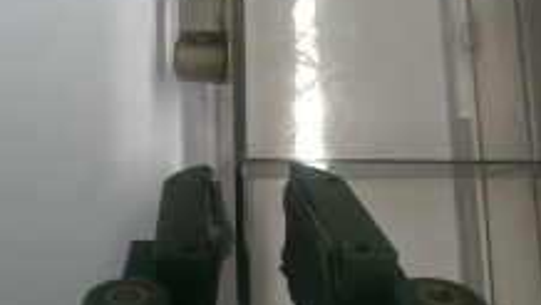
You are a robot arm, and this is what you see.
(1) Depth-wise, the surface at (x=3, y=291) or the surface at (x=450, y=204): which comes first? Answer in a sentence.
Solution: For the surface at (x=3, y=291) versus the surface at (x=450, y=204), closer to the camera is the surface at (x=3, y=291).
(2) I want to know how far the surface at (x=85, y=130) is from the camera. (in millimeters) Answer in a sentence.
Solution: The camera depth at the surface at (x=85, y=130) is 123 mm.
(3) Need depth of the surface at (x=271, y=147) from the camera. (in millimeters) Answer in a sentence.
Solution: Looking through the camera, the surface at (x=271, y=147) is about 132 mm away.
(4) Can you tell me which is farther away, the surface at (x=425, y=169) or the surface at (x=33, y=142)? Answer in a sentence.
Solution: Ranking the surface at (x=425, y=169) and the surface at (x=33, y=142) by depth, the farther comes out as the surface at (x=425, y=169).
(5) How far from the camera would you say the surface at (x=38, y=58) is in millimeters? Answer in a sentence.
Solution: The camera sees the surface at (x=38, y=58) at a depth of 123 mm.
(6) How far would I have to move to get from the surface at (x=450, y=204) to the surface at (x=425, y=169) in a straight line in millimeters? Answer in a sentence.
Solution: Measured in 3D, the distance from the surface at (x=450, y=204) to the surface at (x=425, y=169) is 11 mm.
